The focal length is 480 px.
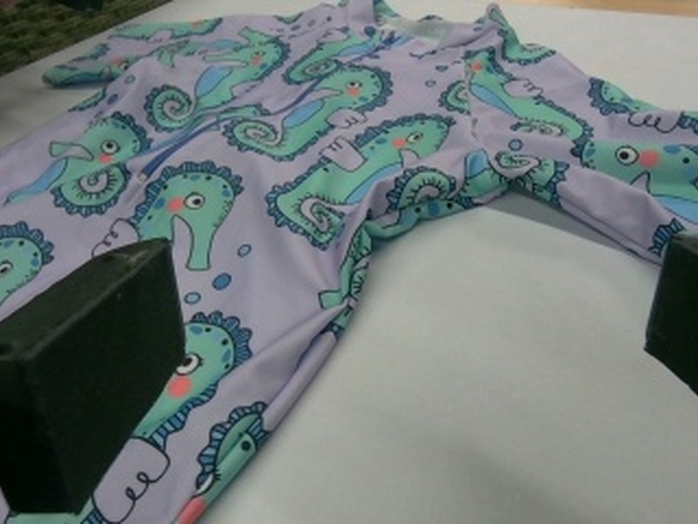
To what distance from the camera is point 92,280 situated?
7.5 cm

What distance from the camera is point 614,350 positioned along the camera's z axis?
154 millimetres

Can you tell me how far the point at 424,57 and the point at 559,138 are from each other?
0.137 m

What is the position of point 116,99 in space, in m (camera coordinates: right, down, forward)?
(-0.154, -0.108, 0.325)

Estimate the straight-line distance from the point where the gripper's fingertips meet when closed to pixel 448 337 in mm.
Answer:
65

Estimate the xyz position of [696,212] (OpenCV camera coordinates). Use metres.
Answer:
(0.146, -0.021, 0.188)

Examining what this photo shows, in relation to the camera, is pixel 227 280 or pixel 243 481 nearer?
pixel 243 481

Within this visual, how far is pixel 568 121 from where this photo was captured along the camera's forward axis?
253 mm

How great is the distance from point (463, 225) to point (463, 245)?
13 mm

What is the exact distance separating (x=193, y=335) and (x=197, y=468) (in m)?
0.055

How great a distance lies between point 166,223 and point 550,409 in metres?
0.180

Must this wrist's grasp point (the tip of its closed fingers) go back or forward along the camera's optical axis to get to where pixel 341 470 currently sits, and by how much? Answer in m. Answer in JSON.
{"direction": "forward", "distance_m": 0.032}

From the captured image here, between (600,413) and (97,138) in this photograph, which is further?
(97,138)

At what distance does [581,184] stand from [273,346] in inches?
5.47

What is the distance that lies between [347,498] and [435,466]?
1.06 inches

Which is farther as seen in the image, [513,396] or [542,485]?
[513,396]

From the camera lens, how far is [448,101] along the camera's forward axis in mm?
277

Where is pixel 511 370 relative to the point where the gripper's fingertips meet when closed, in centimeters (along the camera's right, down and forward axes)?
(3.8, 3.0, 4.5)

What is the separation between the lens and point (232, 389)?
15.7 centimetres

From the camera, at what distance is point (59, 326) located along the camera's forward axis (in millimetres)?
63

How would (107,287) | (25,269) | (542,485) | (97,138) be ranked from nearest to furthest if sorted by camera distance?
(107,287)
(542,485)
(25,269)
(97,138)

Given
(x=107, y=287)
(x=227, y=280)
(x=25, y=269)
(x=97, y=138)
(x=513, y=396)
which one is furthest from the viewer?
(x=97, y=138)

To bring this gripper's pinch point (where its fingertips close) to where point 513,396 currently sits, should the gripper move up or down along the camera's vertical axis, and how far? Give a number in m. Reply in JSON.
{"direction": "down", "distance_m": 0.037}

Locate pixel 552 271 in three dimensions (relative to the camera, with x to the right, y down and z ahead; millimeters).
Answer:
(81, 4, 183)

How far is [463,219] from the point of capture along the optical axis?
0.213 m

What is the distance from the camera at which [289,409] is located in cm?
16.0

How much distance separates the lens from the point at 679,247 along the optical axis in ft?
0.256
